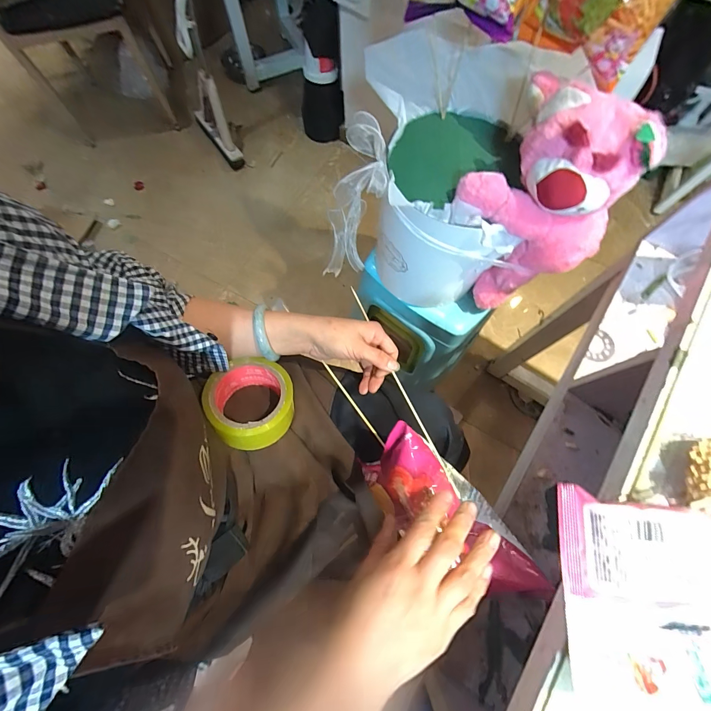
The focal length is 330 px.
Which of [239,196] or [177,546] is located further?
[239,196]

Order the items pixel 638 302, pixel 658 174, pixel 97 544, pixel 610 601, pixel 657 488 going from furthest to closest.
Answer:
pixel 658 174 > pixel 638 302 > pixel 657 488 > pixel 610 601 > pixel 97 544

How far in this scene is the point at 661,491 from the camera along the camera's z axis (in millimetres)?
258

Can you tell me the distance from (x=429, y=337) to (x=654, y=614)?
549mm

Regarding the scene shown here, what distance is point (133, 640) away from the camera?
200mm

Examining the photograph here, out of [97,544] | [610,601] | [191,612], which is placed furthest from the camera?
[191,612]

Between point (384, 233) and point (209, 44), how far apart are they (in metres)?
1.76

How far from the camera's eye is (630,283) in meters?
0.50

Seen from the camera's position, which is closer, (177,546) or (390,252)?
(177,546)

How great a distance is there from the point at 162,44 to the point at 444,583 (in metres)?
2.05

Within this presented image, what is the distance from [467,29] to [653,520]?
0.58 metres

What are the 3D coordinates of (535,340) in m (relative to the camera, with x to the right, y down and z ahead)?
(0.446, -0.038, 0.815)

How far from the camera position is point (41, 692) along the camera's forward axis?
155mm

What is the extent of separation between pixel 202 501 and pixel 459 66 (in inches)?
25.49

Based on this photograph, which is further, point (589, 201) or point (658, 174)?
point (658, 174)

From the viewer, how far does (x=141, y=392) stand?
0.23 m

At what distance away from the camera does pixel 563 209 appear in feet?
1.29

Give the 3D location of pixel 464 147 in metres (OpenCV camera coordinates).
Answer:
(0.176, -0.335, 0.531)

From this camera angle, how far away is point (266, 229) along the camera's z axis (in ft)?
4.15

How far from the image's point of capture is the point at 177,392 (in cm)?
25.9

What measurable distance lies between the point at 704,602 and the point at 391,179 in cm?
50.6

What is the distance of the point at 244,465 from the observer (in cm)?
41.6

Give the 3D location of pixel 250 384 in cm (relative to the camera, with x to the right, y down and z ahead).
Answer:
(-14.3, 3.9, 44.6)
